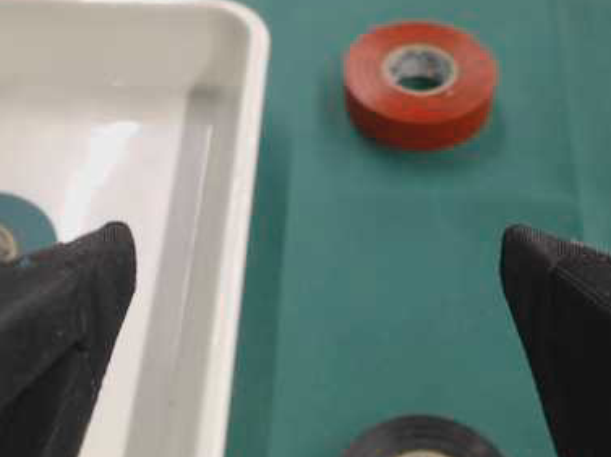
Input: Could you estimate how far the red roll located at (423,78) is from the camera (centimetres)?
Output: 53.0 cm
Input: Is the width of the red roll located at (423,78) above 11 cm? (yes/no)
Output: no
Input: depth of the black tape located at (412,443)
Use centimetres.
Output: 37.5 cm
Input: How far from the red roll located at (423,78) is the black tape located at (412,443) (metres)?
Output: 0.218 m
